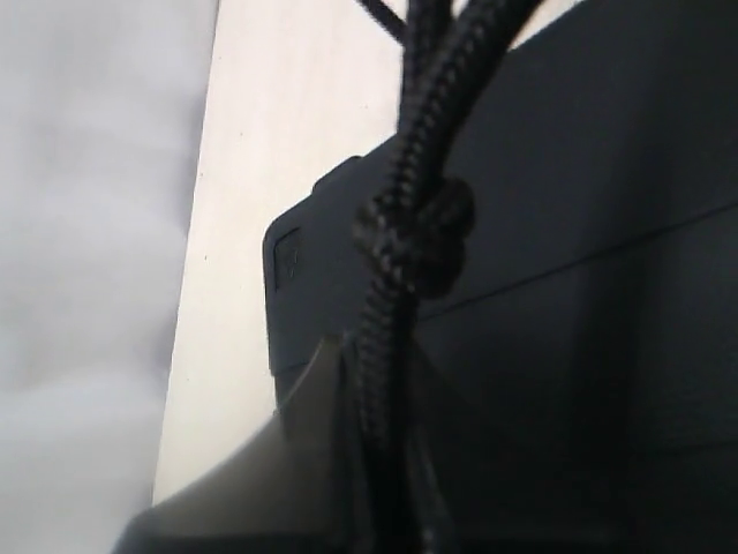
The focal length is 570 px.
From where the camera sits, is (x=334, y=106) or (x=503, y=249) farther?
(x=334, y=106)

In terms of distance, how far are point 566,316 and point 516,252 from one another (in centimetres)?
2.0

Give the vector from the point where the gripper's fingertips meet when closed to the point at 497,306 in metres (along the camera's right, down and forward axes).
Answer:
(0.030, -0.019, 0.017)

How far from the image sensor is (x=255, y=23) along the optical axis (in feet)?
1.398

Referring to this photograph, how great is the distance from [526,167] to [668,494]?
74 mm

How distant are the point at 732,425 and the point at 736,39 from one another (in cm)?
6.9

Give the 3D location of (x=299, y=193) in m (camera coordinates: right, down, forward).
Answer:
(-0.041, -0.035, 0.339)

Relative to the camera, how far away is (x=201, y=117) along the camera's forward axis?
491 millimetres

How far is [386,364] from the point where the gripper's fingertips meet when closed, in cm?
3.6

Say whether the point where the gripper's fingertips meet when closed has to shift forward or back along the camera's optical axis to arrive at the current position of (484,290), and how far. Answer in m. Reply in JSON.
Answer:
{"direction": "forward", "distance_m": 0.021}

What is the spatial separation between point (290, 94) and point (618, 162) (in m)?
0.281

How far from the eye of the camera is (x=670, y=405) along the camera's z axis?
10.3 centimetres

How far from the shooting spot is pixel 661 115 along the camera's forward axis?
0.373 ft

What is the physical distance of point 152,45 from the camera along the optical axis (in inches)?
18.32

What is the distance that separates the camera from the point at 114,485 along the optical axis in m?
0.440

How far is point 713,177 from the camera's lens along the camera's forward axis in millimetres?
104

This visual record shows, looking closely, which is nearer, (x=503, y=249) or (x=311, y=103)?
(x=503, y=249)

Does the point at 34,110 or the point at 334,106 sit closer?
the point at 334,106

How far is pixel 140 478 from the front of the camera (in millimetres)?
450

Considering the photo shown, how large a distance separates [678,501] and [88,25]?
0.482 meters

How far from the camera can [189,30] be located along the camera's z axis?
1.585 ft

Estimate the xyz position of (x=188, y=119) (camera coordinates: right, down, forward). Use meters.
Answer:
(-0.152, -0.112, 0.485)

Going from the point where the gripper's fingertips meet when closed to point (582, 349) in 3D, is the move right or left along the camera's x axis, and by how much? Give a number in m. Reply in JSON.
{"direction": "right", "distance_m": 0.043}

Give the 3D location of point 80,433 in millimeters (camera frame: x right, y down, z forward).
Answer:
(-214, 136, 428)

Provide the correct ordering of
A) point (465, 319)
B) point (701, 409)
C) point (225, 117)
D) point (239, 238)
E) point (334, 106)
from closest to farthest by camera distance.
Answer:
point (701, 409), point (465, 319), point (334, 106), point (239, 238), point (225, 117)

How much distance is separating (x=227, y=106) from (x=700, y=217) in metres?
0.398

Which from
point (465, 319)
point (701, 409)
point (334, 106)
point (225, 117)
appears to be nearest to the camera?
point (701, 409)
